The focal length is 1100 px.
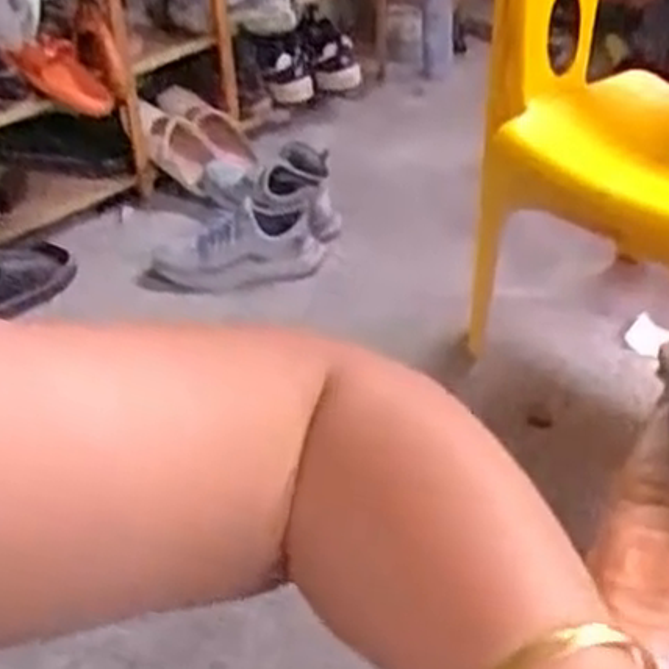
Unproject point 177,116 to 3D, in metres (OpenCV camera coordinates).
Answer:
(-0.267, -0.377, 1.977)

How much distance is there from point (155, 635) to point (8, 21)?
83.9cm

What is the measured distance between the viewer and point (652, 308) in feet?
5.535

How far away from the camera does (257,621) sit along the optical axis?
1241 mm

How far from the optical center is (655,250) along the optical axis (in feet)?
4.343

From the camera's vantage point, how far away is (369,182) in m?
2.006

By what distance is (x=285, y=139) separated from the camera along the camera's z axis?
82.11 inches

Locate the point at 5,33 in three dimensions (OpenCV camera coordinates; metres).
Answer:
(-0.439, -0.406, 1.577)

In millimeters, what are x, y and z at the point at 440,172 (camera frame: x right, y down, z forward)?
(190, -287, 1963)

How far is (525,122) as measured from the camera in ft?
4.687

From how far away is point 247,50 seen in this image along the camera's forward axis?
2041 millimetres

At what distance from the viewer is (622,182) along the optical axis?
4.645 ft

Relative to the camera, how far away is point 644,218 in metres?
1.312

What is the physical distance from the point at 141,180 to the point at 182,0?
12.08 inches
